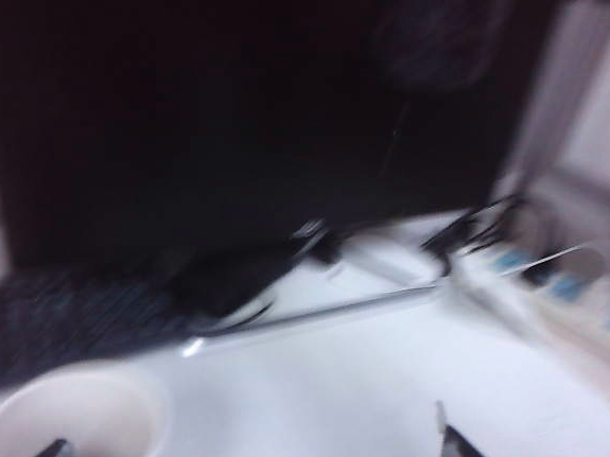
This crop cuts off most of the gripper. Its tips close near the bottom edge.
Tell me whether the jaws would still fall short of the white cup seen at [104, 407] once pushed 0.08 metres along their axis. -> Yes
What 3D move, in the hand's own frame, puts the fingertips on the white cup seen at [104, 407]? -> Left: 4.1 inches, down: 5.2 inches, forward: 5.4 inches
